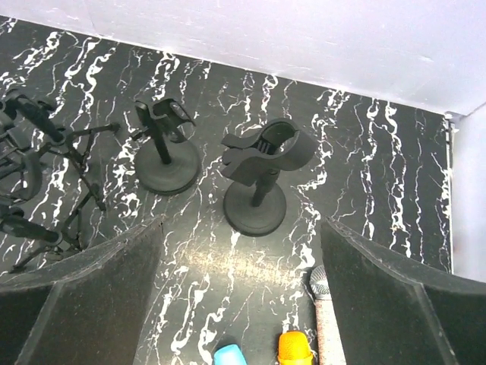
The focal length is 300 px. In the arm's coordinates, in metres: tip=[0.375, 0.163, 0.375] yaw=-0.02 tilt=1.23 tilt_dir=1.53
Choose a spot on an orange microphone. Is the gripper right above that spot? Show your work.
Orange microphone: pixel (294, 349)
Going straight down, the gripper lands at: (226, 276)
Error right in the picture ≈ 0.096 m
Error up in the picture ≈ -0.101 m
Picture right, in the arm's axes = (cos(yaw), sin(yaw)) = (cos(-0.02), sin(-0.02)) = (1.000, -0.020)
Picture up, in the arm's axes = (-sin(yaw), cos(yaw)) = (0.020, 1.000)
Move = error right × picture right + error up × picture up = 0.096 × (1.000, -0.020) + (-0.101) × (0.020, 1.000) = (0.094, -0.103) m
Target = tip + move = (0.375, 0.163) + (0.094, -0.103) = (0.469, 0.060) m
Distance to move = √(0.094² + (-0.103)²) = 0.139 m
Lined up (within 0.02 m)? 0.139 ≥ 0.02, so no
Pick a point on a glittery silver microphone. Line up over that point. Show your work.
Glittery silver microphone: pixel (329, 350)
Going straight down, the gripper lands at: (226, 276)
Error right in the picture ≈ 0.150 m
Error up in the picture ≈ -0.104 m
Picture right, in the arm's axes = (cos(yaw), sin(yaw)) = (cos(-0.02), sin(-0.02)) = (1.000, -0.020)
Picture up, in the arm's axes = (-sin(yaw), cos(yaw)) = (0.020, 1.000)
Move = error right × picture right + error up × picture up = 0.150 × (1.000, -0.020) + (-0.104) × (0.020, 1.000) = (0.148, -0.107) m
Target = tip + move = (0.375, 0.163) + (0.148, -0.107) = (0.523, 0.056) m
Distance to move = √(0.148² + (-0.107)²) = 0.183 m
Lined up before the move (within 0.02 m)? 0.183 ≥ 0.02, so no
